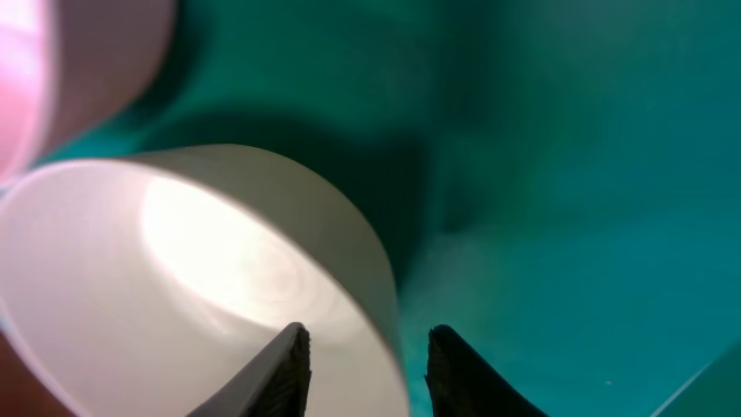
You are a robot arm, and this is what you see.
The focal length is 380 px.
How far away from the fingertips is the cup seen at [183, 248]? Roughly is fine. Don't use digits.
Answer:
eighty-three millimetres
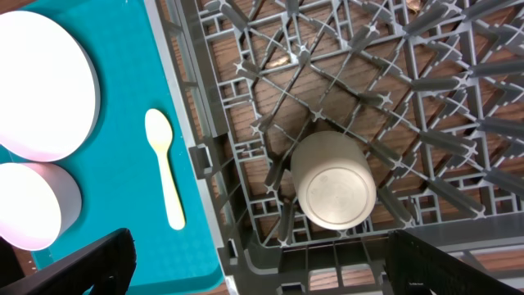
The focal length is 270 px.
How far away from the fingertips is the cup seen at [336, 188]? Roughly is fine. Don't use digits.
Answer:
one hundred twelve millimetres
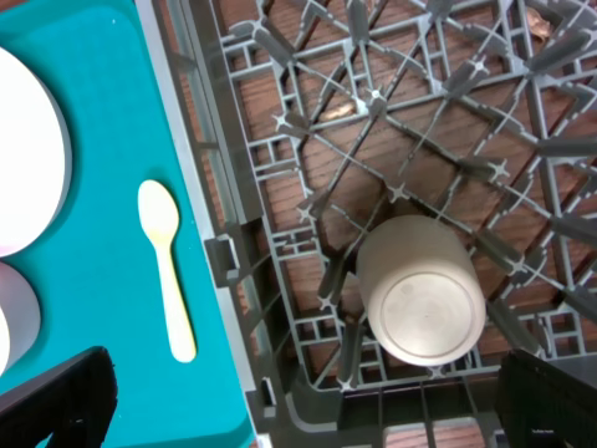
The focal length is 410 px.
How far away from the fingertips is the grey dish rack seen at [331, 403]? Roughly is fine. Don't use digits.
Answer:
two hundred thirty-eight millimetres
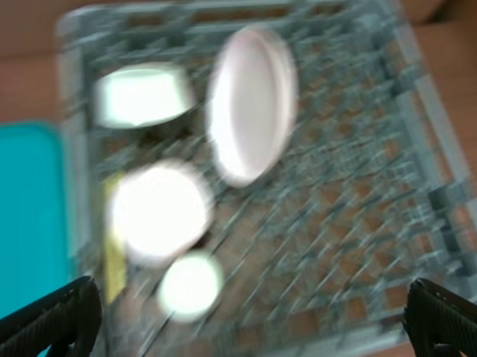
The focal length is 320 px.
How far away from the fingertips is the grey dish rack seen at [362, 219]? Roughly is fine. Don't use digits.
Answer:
four hundred eighteen millimetres
